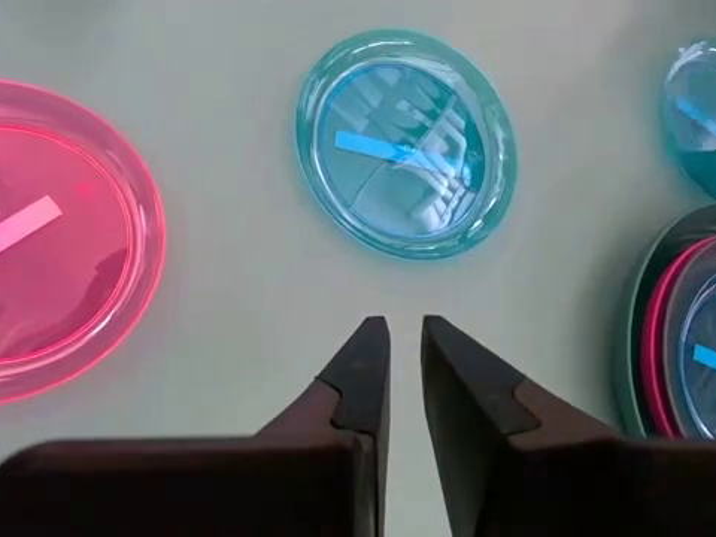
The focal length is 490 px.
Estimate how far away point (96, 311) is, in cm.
26.1
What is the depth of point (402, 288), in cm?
31.8
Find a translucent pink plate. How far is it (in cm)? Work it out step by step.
Location: (23, 214)
Opposite edges: (22, 85), (22, 397)
Size in the image = 397 - 85 = 312 px
Actual size ≈ 16.7 cm
Distance from the camera = focal length * actual size / size in the image = 490 * 16.7 / 312 = 26.2 cm
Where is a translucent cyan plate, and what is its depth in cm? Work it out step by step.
Location: (404, 129)
Opposite edges: (321, 60), (491, 230)
Size in the image = sqrt((491 - 321)^2 + (230 - 60)^2) = 240 px
Actual size ≈ 16.6 cm
Distance from the camera = focal length * actual size / size in the image = 490 * 16.6 / 240 = 33.9 cm
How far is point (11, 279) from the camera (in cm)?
25.1
